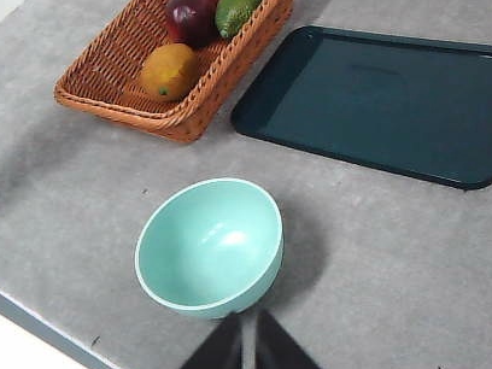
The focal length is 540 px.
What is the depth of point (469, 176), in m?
0.44
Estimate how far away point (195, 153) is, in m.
0.56
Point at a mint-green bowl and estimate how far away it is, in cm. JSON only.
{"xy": [210, 245], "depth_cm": 46.5}
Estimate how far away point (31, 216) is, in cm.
57.4
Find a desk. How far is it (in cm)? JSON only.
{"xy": [429, 274], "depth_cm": 40.4}
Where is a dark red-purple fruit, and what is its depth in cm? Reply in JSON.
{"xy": [191, 16], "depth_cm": 60.4}
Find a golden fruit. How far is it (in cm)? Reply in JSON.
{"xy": [167, 71], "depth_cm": 56.0}
